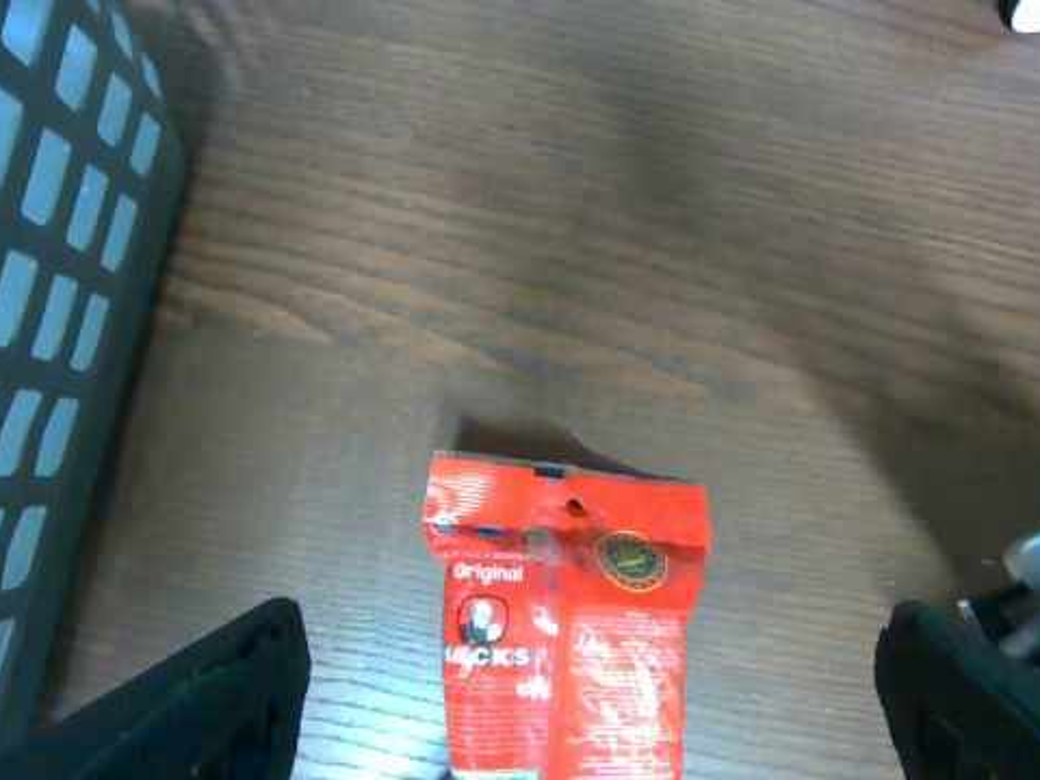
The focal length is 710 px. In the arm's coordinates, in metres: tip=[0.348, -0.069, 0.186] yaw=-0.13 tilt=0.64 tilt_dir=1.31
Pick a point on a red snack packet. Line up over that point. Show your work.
Red snack packet: at (570, 549)
Going straight down, the gripper lands at: (541, 564)
Offset right in the image ≈ 0.010 m
Offset up in the image ≈ 0.005 m
Image right, in the arm's axes = (cos(yaw), sin(yaw)) = (cos(-0.13), sin(-0.13)) = (0.992, -0.130)
Image up, in the arm's axes = (-sin(yaw), cos(yaw)) = (0.130, 0.992)
Move = offset right × image right + offset up × image up = 0.010 × (0.992, -0.130) + 0.005 × (0.130, 0.992) = (0.011, 0.004) m
New position = tip + move = (0.348, -0.069) + (0.011, 0.004) = (0.359, -0.065) m
Length of the move = √(0.011² + 0.004²) = 0.012 m
Lined up before moving (within 0.02 m)? 0.012 < 0.02, so yes
